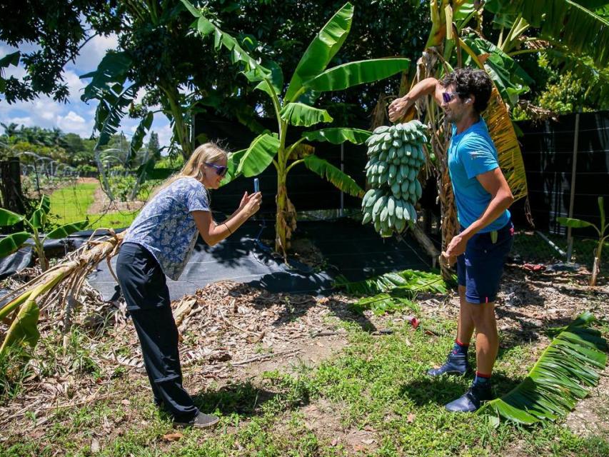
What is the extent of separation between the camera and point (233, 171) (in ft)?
17.1

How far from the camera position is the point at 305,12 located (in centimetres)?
734

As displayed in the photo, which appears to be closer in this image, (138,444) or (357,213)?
(138,444)

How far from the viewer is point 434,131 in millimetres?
4593

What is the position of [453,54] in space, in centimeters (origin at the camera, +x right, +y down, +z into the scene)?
(189, -220, 559)

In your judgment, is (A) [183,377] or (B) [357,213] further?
(B) [357,213]

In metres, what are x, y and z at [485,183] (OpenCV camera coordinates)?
(1.09, -0.27, 2.65)

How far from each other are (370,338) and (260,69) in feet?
11.1

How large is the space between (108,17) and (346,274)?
695 cm

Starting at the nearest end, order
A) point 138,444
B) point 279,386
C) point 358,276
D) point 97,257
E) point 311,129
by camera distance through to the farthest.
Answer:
point 138,444 → point 279,386 → point 97,257 → point 358,276 → point 311,129

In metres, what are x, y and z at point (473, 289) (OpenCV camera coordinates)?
(1.10, 0.40, 2.89)

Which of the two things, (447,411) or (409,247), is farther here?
(409,247)

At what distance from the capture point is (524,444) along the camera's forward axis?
2.71 metres

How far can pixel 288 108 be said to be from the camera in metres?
5.25

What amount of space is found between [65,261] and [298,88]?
3.26 m

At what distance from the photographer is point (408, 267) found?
6.46 m

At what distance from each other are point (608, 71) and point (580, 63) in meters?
2.27

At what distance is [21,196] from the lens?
7796 millimetres

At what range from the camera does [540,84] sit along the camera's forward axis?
8.80 m

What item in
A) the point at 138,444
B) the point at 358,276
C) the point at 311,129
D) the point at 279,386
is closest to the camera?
the point at 138,444

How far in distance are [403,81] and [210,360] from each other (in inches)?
183

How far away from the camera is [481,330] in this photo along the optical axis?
2.90 metres

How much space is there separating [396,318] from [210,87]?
476cm
